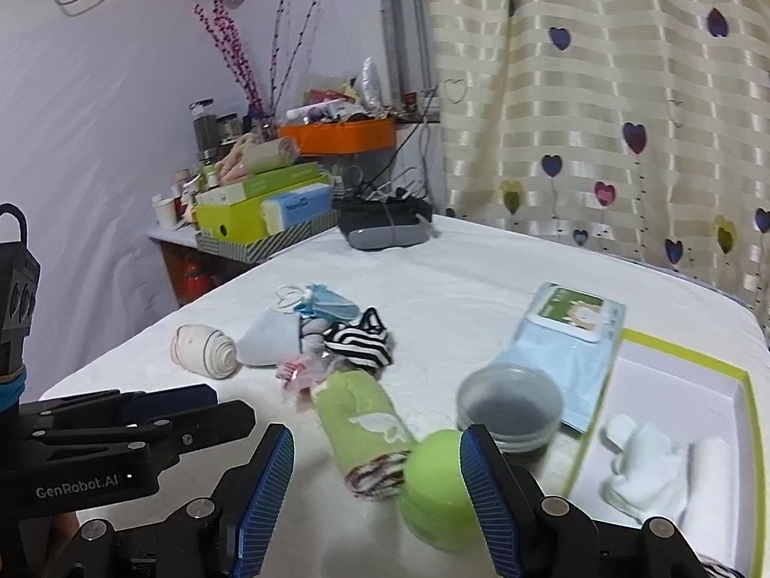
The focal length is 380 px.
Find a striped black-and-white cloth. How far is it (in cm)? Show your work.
Position in the image: (361, 343)
Edges: (347, 323), (377, 373)
Apparent span = √((377 - 347)² + (373 - 323)²) = 58 px
Real span ≈ 5.0 cm
Distance = focal length × real span / apparent span = 380 × 5.0 / 58 = 32.8 cm
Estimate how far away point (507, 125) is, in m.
0.652
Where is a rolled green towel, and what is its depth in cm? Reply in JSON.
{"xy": [364, 436], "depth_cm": 24.1}
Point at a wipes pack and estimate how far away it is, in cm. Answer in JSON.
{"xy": [568, 337], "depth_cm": 25.6}
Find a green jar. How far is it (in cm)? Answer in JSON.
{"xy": [435, 495], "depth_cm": 17.7}
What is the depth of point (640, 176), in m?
0.574
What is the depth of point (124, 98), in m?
0.826
